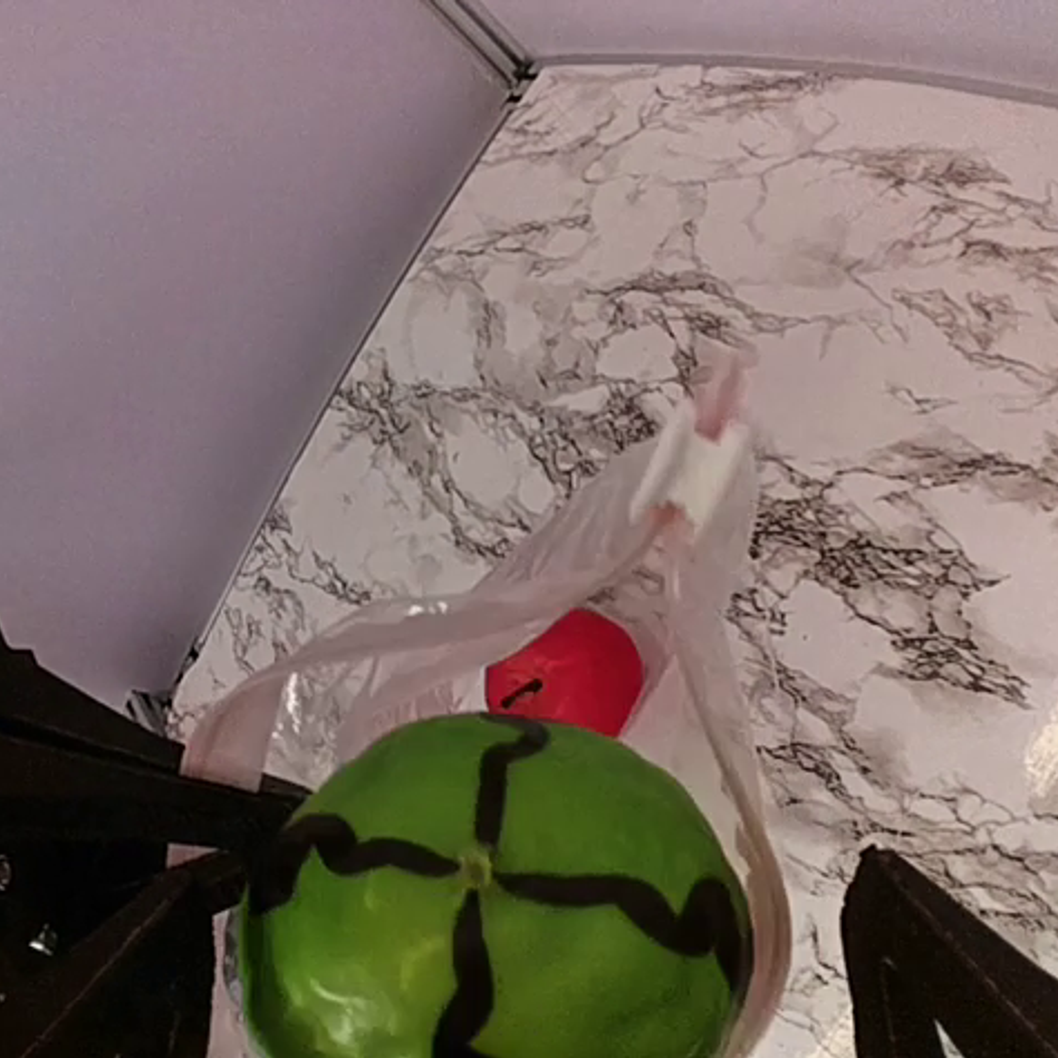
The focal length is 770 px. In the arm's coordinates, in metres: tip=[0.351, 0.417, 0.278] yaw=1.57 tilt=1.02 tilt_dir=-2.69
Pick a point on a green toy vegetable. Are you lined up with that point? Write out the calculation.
Green toy vegetable: pixel (501, 893)
Going straight down, the gripper lands at: (523, 919)
Error right in the picture ≈ 0.002 m
Error up in the picture ≈ 0.004 m
Picture right, in the arm's axes = (cos(yaw), sin(yaw)) = (cos(1.57), sin(1.57)) = (0.001, 1.000)
Picture up, in the arm's axes = (-sin(yaw), cos(yaw)) = (-1.000, 0.001)
Move = error right · picture right + error up · picture up = 0.002 · (0.001, 1.000) + 0.004 · (-1.000, 0.001) = (-0.004, 0.002) m
New position = tip + move = (0.351, 0.417) + (-0.004, 0.002) = (0.347, 0.419) m
Length of the move = √((-0.004)² + 0.002²) = 0.004 m
Lined up (within 0.02 m)? 0.004 < 0.02, so yes
